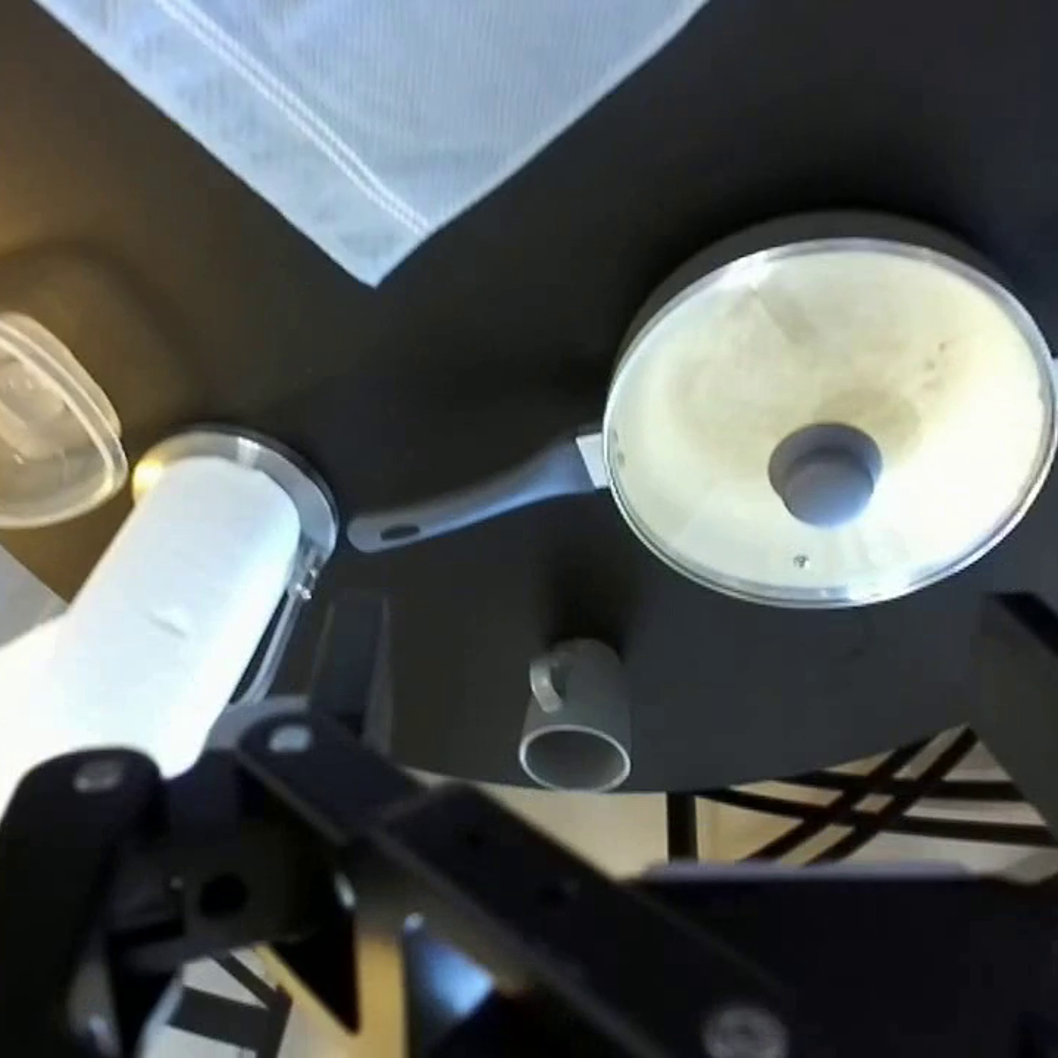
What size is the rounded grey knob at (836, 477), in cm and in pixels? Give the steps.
Physical size ≈ 5.9 cm
Edge pixels: (772, 457), (873, 489)
Size in the image = √((873 − 772)² + (489 − 457)²) = 106 px
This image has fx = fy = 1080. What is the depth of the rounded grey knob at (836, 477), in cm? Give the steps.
Distance = focal length × physical size ÷ size in the image = 1080 × 5.9 ÷ 106 = 60.1 cm
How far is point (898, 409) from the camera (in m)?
0.722
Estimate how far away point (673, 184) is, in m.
0.644
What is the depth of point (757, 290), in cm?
68.0
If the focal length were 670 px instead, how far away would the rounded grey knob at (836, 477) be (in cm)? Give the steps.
Distance = focal length × physical size ÷ size in the image = 670 × 5.9 ÷ 106 = 37.3 cm
